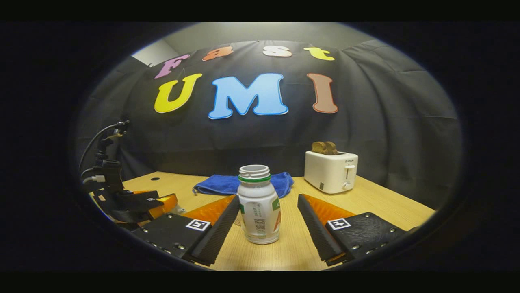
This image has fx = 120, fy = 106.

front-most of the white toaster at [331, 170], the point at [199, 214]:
The point at [199, 214].
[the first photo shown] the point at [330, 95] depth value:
0.45 m.
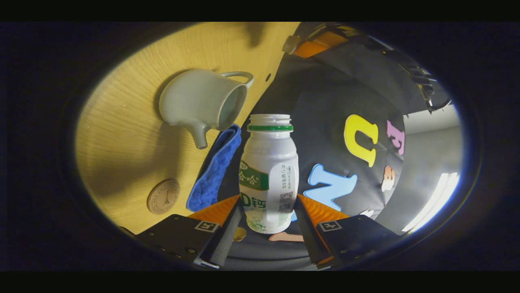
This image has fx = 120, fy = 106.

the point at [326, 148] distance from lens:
0.47 m.
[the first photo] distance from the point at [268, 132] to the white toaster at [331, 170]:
0.31 m.
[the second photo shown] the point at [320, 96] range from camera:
0.45 m.
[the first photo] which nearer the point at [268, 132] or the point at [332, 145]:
The point at [332, 145].
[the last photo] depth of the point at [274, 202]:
0.11 m.
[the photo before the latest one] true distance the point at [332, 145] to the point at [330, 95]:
0.32 m.
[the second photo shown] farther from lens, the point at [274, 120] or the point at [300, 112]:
The point at [300, 112].
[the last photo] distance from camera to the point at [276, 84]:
0.47 m.
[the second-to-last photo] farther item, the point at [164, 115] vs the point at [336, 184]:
The point at [164, 115].
